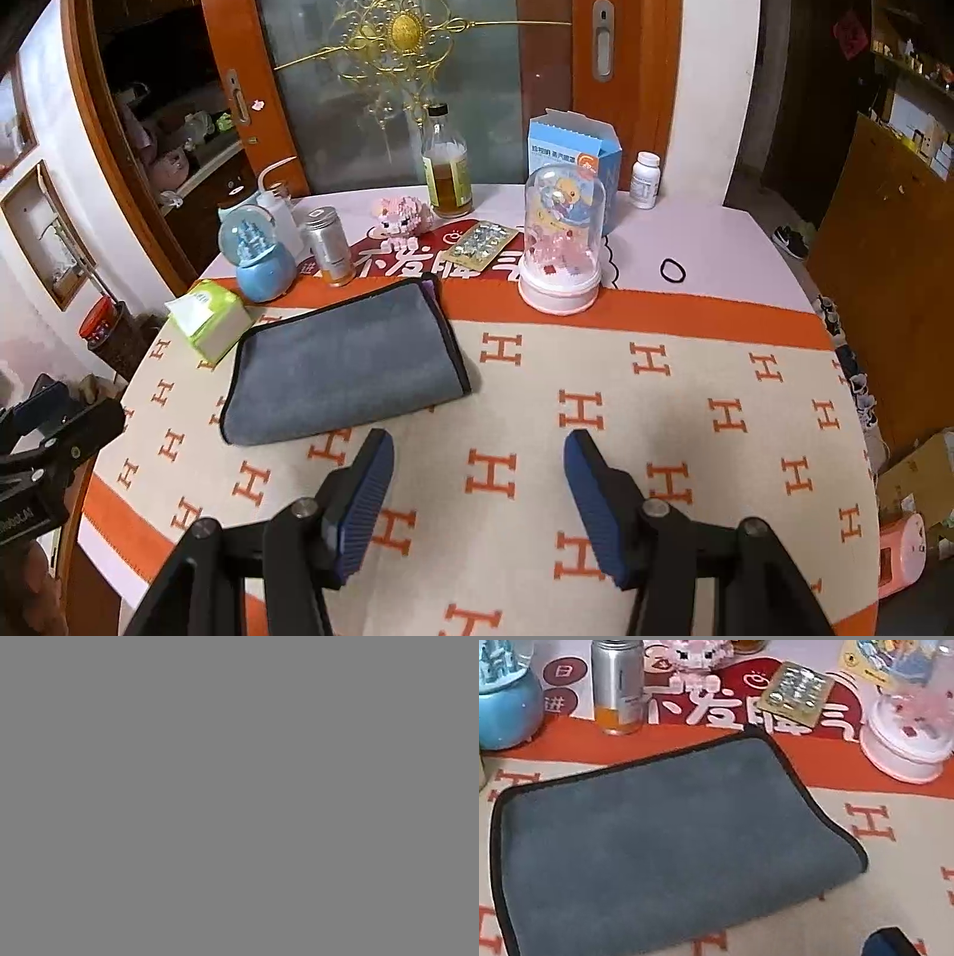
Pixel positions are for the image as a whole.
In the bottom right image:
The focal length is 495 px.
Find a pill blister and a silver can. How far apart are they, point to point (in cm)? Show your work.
Pill blister: at (793, 695), depth ~ 56.7 cm
Silver can: at (617, 691), depth ~ 48.0 cm
Gap in the image plane ~ 20.5 cm
Depth gap = 56.7 - 48.0 = 8.7 cm
Distance = sqrt(gap in the image plane**2 + depth gap**2) = sqrt(20.5**2 + 8.7**2) = 22.3 cm
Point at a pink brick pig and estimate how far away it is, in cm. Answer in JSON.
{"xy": [693, 642], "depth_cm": 53.2}
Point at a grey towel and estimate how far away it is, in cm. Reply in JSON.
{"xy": [669, 847], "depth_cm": 40.8}
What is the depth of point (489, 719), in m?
0.464
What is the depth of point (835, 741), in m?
0.520
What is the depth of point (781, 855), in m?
0.397
